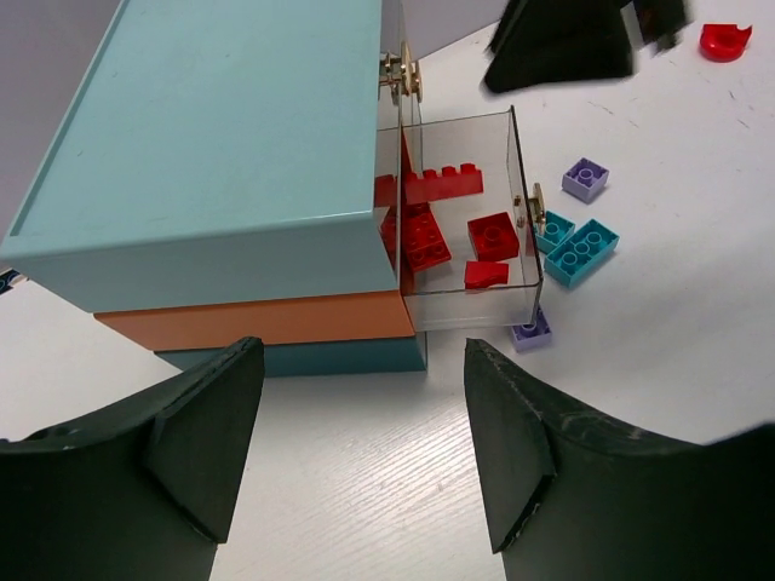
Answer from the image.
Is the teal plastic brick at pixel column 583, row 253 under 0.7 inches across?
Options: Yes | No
No
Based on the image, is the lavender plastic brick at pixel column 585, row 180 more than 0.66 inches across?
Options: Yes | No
Yes
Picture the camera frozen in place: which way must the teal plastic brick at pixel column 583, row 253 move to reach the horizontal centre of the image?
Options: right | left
left
